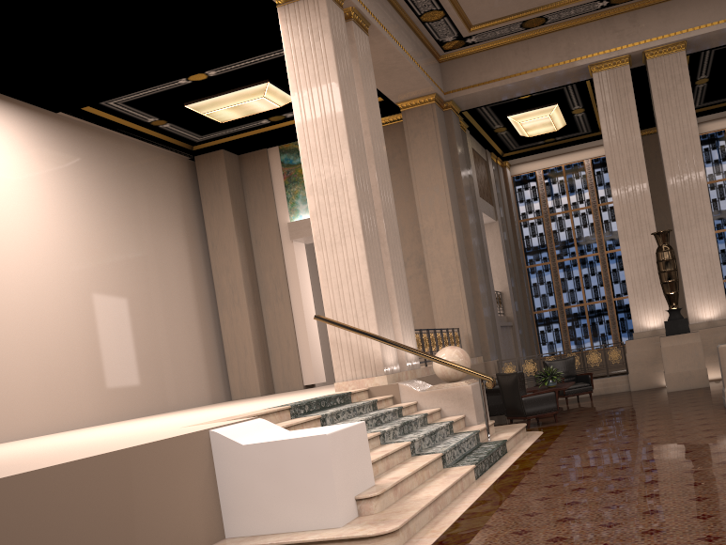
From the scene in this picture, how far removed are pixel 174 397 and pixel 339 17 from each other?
8136 mm

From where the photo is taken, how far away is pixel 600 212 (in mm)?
23306

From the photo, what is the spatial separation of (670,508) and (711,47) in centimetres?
1352

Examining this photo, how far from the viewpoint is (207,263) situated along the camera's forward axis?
726 inches

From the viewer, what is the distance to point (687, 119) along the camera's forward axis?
621 inches

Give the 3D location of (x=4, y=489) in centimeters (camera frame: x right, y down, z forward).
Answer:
(-181, 109, 414)

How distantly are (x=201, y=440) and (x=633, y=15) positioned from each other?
43.8 feet

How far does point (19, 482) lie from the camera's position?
13.9ft

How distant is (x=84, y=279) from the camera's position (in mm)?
14359

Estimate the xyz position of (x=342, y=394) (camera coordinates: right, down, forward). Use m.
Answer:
(-0.25, 1.46, 9.83)

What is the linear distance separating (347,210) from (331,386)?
5.99 metres

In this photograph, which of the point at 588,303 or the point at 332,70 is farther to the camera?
the point at 588,303

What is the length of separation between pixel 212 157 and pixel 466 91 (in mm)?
5596

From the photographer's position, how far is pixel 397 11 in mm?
14570

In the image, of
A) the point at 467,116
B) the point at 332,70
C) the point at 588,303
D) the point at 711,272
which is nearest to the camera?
the point at 332,70

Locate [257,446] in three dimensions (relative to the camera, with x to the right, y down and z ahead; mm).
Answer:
(-763, 1261, 5924)

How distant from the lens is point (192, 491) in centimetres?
569

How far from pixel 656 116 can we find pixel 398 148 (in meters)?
5.12

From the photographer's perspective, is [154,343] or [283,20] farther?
[154,343]

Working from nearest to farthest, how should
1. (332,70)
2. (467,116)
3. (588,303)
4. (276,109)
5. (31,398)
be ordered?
(332,70), (31,398), (276,109), (467,116), (588,303)

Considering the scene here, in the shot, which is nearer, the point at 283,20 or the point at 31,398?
the point at 283,20

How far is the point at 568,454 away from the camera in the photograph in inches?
335

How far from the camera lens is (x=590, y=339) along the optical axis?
23160 mm
